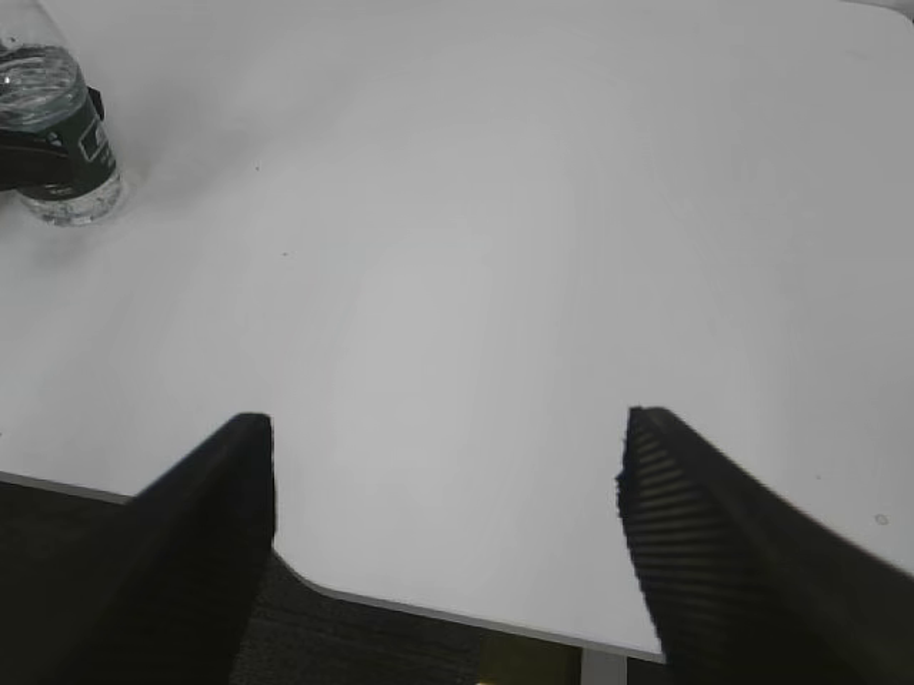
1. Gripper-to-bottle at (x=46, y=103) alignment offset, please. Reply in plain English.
It needs 21.3 centimeters left and 2.0 centimeters up.
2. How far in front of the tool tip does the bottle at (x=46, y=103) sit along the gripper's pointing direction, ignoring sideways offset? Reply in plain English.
30.0 centimeters.
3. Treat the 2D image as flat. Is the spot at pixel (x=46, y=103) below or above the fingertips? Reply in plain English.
In the 2D image, the spot at pixel (x=46, y=103) is above the fingertips.
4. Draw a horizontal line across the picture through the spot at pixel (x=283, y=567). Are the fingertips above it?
Yes.
